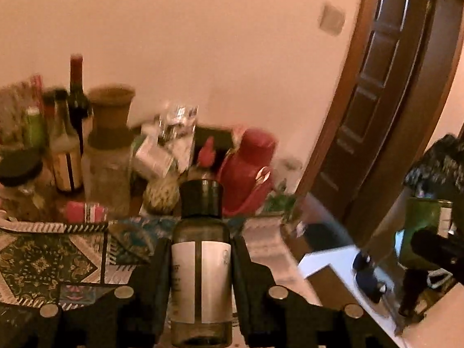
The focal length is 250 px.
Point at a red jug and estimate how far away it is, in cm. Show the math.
Location: (251, 172)
Opposite edges: (241, 214), (249, 128)
Apparent size = sqrt((249 - 241)^2 + (214 - 128)^2) = 86 px
Real size ≈ 15.4 cm
Distance from the camera = focal length * real size / apparent size = 250 * 15.4 / 86 = 44.8 cm
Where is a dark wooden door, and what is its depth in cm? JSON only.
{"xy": [378, 81], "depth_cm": 118.7}
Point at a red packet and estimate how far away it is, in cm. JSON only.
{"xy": [87, 211], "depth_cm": 41.7}
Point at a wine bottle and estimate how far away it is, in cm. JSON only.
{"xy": [77, 90], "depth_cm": 43.9}
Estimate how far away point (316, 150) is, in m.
0.86
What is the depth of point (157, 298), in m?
0.08
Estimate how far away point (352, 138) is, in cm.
146.5
